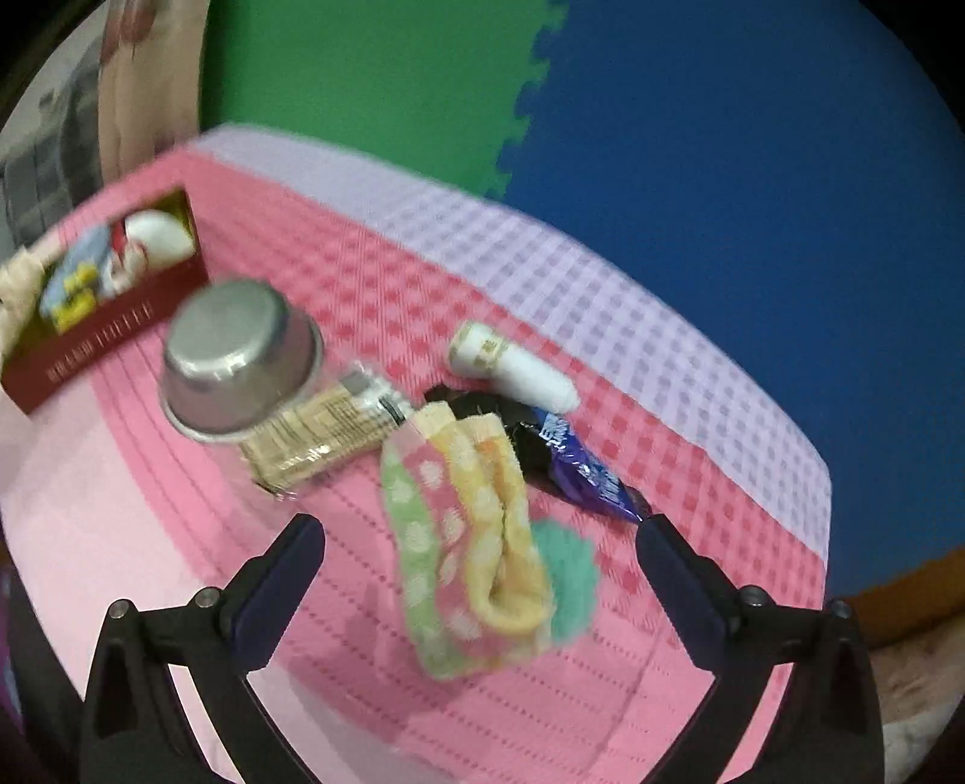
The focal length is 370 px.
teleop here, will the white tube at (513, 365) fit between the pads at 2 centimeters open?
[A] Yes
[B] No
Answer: B
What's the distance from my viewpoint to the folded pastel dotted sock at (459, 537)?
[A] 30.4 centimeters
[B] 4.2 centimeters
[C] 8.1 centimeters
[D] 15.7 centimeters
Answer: D
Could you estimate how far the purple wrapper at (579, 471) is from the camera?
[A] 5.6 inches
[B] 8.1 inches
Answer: B
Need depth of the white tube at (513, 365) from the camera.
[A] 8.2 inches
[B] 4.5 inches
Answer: A
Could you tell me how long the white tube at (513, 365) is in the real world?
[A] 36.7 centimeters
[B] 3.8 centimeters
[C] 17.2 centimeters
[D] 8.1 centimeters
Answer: D
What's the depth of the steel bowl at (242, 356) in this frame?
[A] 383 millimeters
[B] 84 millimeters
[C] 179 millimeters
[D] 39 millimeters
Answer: C
